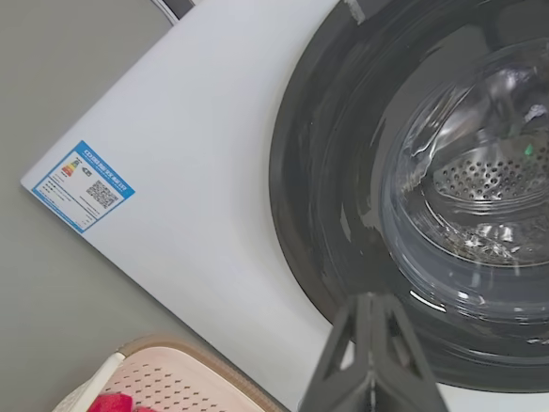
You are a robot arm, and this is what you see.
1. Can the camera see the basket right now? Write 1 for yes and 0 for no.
1
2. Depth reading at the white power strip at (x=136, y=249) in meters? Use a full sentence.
I don't see a white power strip.
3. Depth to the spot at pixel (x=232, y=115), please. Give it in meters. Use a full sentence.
The distance between the lens and the spot at pixel (x=232, y=115) is 0.450 m.
